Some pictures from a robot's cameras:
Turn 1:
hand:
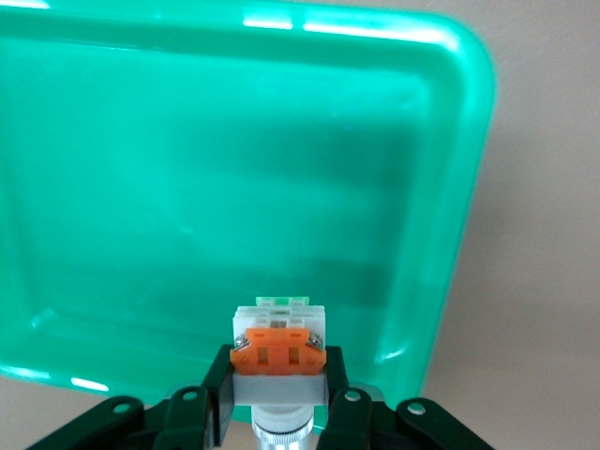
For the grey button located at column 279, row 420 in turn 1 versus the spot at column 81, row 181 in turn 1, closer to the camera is the grey button located at column 279, row 420 in turn 1.
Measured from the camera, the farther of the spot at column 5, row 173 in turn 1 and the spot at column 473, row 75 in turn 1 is the spot at column 5, row 173 in turn 1.
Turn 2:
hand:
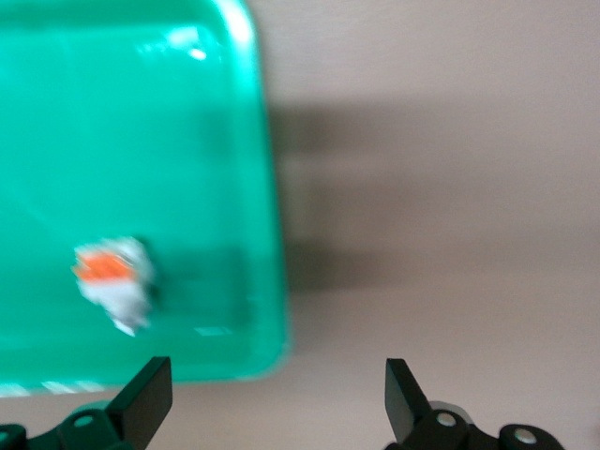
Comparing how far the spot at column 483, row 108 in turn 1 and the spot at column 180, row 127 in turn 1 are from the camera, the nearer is the spot at column 483, row 108 in turn 1.
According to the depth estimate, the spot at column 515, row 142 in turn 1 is 19.8 cm from the camera.
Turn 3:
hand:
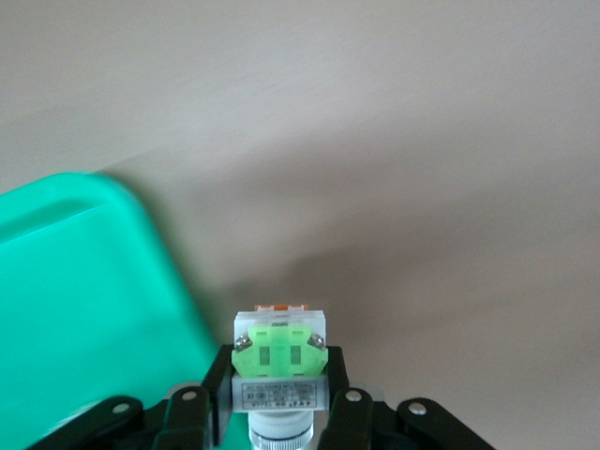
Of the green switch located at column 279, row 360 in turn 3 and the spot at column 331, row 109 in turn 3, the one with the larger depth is the spot at column 331, row 109 in turn 3.
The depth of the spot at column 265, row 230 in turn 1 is 23.6 cm.
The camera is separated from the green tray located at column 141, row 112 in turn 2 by 22.3 cm.
